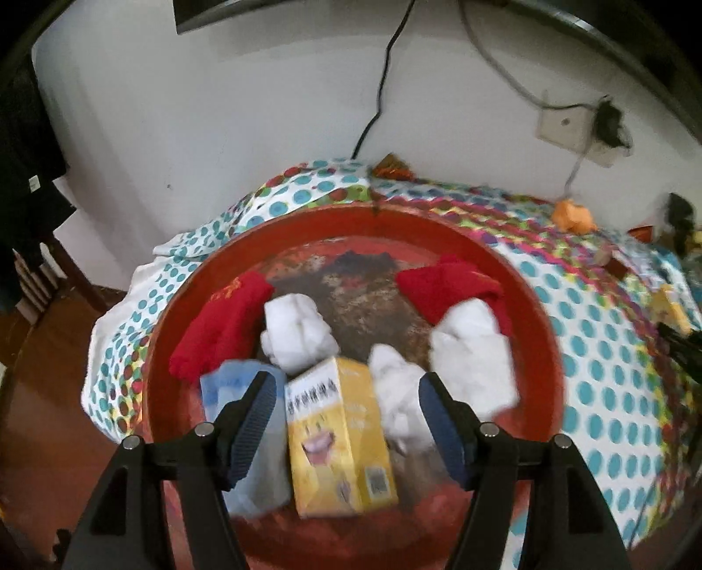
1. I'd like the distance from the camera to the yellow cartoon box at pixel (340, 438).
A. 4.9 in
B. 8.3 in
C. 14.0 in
A
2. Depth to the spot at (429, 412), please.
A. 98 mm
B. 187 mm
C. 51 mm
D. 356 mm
A
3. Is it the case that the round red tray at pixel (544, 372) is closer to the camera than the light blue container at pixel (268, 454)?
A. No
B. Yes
A
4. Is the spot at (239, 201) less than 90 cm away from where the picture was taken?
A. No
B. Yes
B
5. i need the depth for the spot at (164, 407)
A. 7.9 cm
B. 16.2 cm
B
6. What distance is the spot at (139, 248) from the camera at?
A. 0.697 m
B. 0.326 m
A
